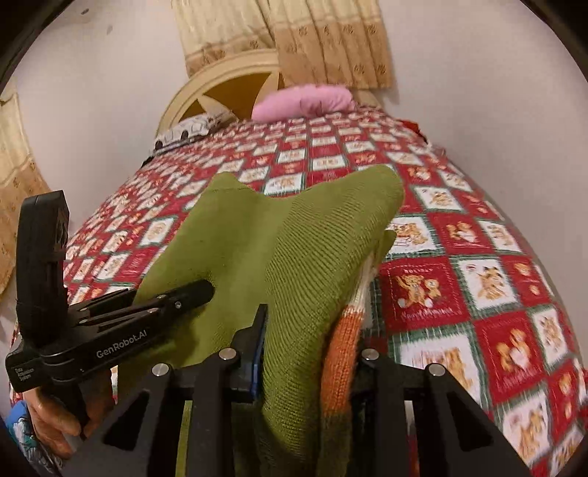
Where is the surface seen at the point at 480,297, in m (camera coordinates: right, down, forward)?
(0.203, 0.051, 0.184)

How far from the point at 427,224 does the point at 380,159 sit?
0.249 meters

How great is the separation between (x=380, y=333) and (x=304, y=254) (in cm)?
14.2

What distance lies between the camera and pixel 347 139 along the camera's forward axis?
606 millimetres

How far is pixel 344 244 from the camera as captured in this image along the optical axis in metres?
0.083

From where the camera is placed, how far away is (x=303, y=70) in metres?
1.166

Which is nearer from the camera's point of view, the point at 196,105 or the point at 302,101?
the point at 302,101

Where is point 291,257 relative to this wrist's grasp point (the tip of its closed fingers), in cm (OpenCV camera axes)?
(-0.3, -3.4, -3.4)

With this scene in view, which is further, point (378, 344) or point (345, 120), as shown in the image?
point (345, 120)

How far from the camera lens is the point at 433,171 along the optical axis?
406mm

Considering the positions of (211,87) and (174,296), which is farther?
(211,87)

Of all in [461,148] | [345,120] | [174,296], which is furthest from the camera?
[461,148]

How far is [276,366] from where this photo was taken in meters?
0.067

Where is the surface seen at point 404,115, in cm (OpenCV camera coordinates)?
(82.3, -105.0, 135.1)

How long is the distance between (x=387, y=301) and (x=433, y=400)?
6.81 inches

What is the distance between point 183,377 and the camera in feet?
0.208

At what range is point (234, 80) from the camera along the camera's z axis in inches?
48.85

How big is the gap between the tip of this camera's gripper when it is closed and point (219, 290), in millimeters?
63

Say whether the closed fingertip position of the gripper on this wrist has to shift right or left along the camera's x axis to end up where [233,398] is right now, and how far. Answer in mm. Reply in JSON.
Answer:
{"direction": "left", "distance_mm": 21}

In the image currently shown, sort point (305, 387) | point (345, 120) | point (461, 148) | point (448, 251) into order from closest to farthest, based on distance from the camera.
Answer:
1. point (305, 387)
2. point (448, 251)
3. point (345, 120)
4. point (461, 148)

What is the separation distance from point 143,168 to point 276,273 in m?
1.586

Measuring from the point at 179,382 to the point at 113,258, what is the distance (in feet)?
1.697

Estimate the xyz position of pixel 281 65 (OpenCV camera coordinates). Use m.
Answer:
(-0.102, -1.281, 1.144)

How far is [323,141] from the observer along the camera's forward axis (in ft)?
2.095

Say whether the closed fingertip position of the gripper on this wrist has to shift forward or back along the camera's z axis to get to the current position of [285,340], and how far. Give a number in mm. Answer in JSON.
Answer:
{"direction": "back", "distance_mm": 57}

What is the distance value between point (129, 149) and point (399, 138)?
231.8cm

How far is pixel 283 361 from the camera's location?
0.067 m
